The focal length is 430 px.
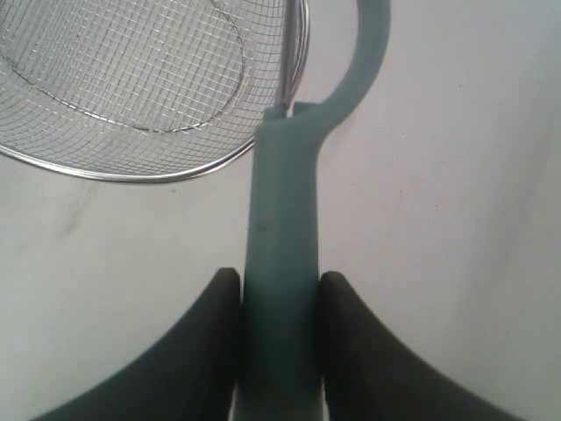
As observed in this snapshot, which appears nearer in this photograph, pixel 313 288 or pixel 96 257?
pixel 313 288

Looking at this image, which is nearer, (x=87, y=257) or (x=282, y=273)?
(x=282, y=273)

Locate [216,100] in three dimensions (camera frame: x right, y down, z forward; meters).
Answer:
(-0.048, -0.069, 0.329)

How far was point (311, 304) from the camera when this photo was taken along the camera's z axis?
10.9cm

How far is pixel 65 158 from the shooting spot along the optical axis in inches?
12.84

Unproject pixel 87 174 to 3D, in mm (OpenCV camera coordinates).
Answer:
(-115, -10, 261)

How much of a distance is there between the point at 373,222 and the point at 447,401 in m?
0.26

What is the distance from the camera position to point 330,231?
31.7 centimetres

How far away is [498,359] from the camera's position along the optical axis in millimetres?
303

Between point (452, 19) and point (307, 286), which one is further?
point (452, 19)

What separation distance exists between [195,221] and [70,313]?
11.3 centimetres

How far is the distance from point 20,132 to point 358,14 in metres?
0.27

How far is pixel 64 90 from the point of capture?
1.102 ft

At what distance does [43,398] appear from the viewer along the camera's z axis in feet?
1.04

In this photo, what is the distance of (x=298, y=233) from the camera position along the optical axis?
0.375 ft

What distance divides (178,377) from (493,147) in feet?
1.00

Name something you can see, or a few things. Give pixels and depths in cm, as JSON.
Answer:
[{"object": "peeler", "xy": [280, 220], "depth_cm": 11.5}]

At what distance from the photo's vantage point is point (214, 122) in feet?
1.07
